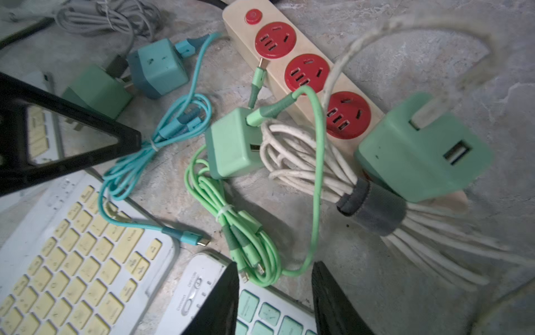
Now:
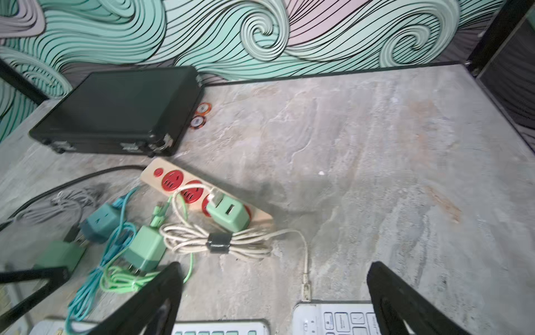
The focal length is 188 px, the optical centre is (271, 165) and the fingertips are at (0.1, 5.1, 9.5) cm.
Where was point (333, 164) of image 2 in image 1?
out of view
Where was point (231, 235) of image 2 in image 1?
[404, 205]
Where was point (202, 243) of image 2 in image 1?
[335, 190]
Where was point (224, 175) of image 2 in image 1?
[356, 72]
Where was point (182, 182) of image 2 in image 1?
[292, 51]
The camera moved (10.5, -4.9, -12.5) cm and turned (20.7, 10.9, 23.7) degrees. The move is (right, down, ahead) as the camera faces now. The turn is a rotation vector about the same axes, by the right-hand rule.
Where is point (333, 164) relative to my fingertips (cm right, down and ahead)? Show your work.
Match in image 1: out of view, so can't triangulate
Estimated depth ~ 32.7 cm
Right of the camera = (x - centre x) * depth / focal length = (333 - 271) * 32.7 / 188 = 10.8 cm
Down from the camera = (y - centre y) * depth / focal length = (164 - 165) * 32.7 / 188 = -0.2 cm
From the fingertips = (right, down, depth) - fingertips = (10.8, -0.2, 32.7) - (0.1, 5.1, 9.5) = (10.7, -5.3, 23.2) cm
Between the fingers? no
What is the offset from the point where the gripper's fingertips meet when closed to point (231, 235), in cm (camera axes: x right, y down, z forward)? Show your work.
Match in image 1: (404, 205)
Lens distortion: small
With the camera's turn undone = (404, 205) rotated by (-20.7, -10.9, -23.7) degrees = (384, 221)
Disparity in x = 384 - 231 = 153 px
Pixels from centre = 384 - 271 = 113 px
Depth = (focal length * move right - pixels from centre * move ahead) / disparity = (188 * 10.5 - 113 * (-12.5)) / 153 = (1974 - (-1412.5)) / 153 = 3386.5 / 153 = 22.1 cm
Right of the camera ~ -4.8 cm
Down from the camera ~ 7.7 cm
From the fingertips = (right, down, depth) - fingertips = (-4.8, 7.7, 22.1) - (0.1, 5.1, 9.5) = (-4.9, 2.6, 12.6) cm
Between the fingers? no
